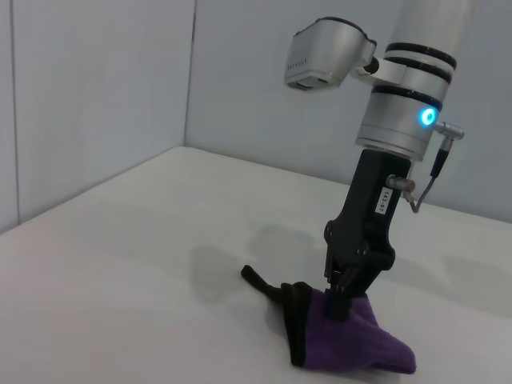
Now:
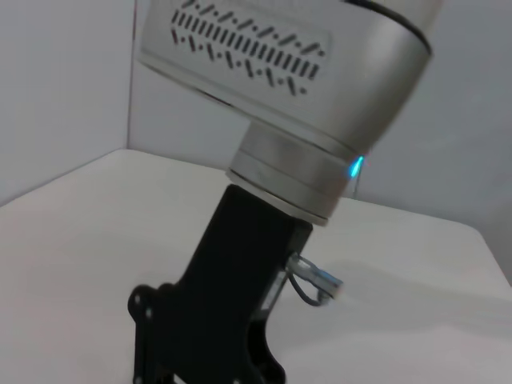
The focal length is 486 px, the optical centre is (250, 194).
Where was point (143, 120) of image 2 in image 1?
[200, 119]
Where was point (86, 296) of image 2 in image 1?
[153, 280]
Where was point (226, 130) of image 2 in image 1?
[279, 128]
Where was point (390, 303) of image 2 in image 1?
[440, 300]
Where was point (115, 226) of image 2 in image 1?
[176, 217]
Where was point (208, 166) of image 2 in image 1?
[260, 163]
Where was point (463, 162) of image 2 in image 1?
out of view
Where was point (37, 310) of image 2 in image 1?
[111, 291]
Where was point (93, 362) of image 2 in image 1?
[162, 338]
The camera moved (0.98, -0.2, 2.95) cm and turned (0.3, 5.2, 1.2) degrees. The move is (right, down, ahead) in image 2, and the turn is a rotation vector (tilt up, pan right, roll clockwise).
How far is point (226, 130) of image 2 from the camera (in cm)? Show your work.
Same point in image 1: (279, 128)
Lens distortion: small
With the camera's turn undone = (279, 128) rotated by (-0.3, -5.2, -1.2) degrees = (233, 131)
Shift in x = 233 - 226 = 7 px, too small to triangulate
Depth by eye ~ 79.4 cm
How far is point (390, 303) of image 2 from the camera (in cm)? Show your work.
Same point in image 1: (440, 300)
Lens distortion: small
With the camera's turn undone = (440, 300) rotated by (-0.3, -5.2, -1.2) degrees = (393, 296)
Shift in y = 296 - 303 = -7 px, too small to triangulate
Depth by eye ~ 50.8 cm
